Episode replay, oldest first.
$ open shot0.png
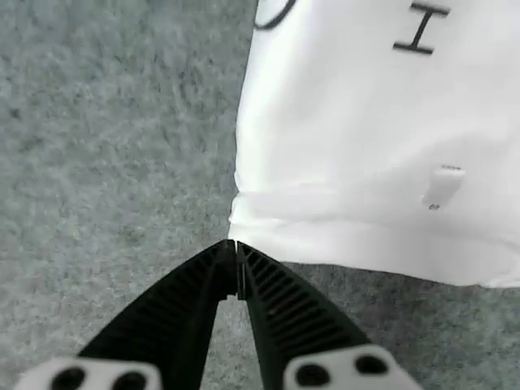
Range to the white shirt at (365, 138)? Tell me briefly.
5.5 in from the camera.
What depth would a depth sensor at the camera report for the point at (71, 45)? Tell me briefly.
That's 5.9 in.
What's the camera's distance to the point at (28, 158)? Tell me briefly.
Somewhere near 6.5 in.
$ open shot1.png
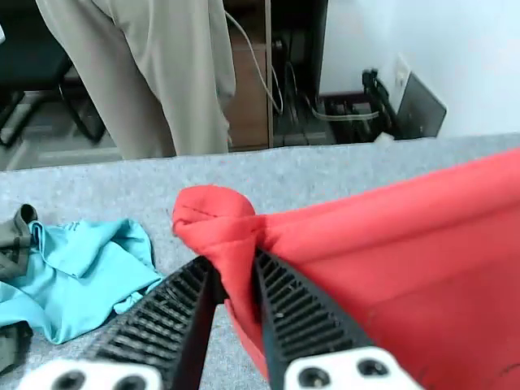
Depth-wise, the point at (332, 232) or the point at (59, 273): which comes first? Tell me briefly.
Should be the point at (332, 232).
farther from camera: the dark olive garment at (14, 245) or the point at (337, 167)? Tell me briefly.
The point at (337, 167) is the more distant one.
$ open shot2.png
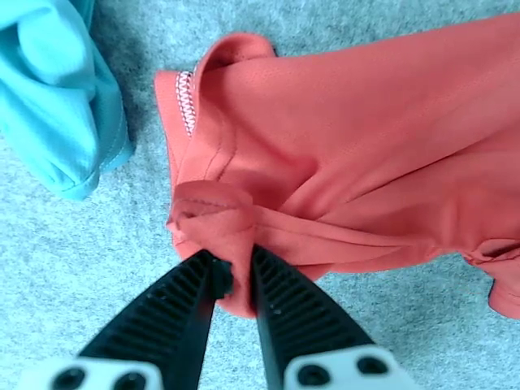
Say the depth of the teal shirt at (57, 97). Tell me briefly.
5.0 in, roughly.
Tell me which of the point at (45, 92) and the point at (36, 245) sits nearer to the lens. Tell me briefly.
I'd say the point at (45, 92).
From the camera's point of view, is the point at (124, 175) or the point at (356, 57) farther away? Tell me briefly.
The point at (124, 175), by depth.
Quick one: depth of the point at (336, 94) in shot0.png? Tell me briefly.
Looks like 5.3 in.
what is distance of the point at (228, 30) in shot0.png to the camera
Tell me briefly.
About 5.9 in.
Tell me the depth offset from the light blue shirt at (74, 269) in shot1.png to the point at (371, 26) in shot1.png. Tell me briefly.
Roughly 32.9 in.
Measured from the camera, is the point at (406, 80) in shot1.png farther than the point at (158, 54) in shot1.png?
yes
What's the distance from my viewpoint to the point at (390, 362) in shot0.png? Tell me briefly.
2.9 in or so.
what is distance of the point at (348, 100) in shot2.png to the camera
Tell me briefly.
The camera is 5.8 in from the point at (348, 100) in shot2.png.
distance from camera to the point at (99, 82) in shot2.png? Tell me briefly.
The camera is 5.8 in from the point at (99, 82) in shot2.png.
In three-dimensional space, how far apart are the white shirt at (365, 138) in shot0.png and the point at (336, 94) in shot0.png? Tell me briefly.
roughly 0.8 in
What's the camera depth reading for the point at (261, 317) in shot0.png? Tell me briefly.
Around 3.7 in.
